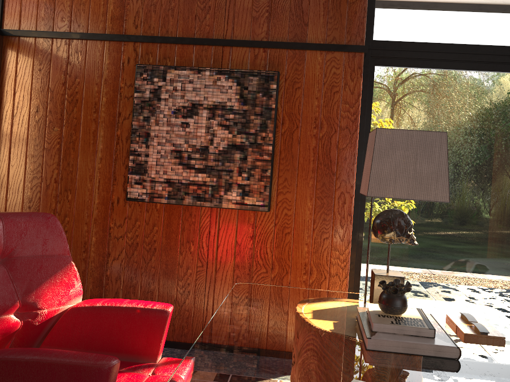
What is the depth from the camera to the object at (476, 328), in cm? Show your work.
Edges: (446, 314), (504, 346)
True span parallel to the image plane ≈ 23.7 cm
Span in the image = √((504 - 446)² + (346 - 314)²) = 66 px
Focal length ≈ 510 px
Depth = focal length · true span / span in the image = 510 · 23.7 / 66 = 183.1 cm
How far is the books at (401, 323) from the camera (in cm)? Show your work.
Edges: (367, 317), (431, 324)
True span parallel to the image plane ≈ 22.0 cm
Span in the image = √((431 - 367)² + (324 - 317)²) = 64 px
Depth = focal length · true span / span in the image = 510 · 22.0 / 64 = 175.3 cm
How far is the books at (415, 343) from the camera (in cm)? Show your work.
Edges: (360, 332), (456, 345)
True span parallel to the image plane ≈ 33.1 cm
Span in the image = √((456 - 360)² + (345 - 332)²) = 97 px
Depth = focal length · true span / span in the image = 510 · 33.1 / 97 = 174.0 cm
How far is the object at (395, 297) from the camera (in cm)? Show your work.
Edges: (395, 278), (395, 315)
True span parallel to the image plane ≈ 12.6 cm
Span in the image = 315 - 278 = 37 px
Depth = focal length · true span / span in the image = 510 · 12.6 / 37 = 173.7 cm
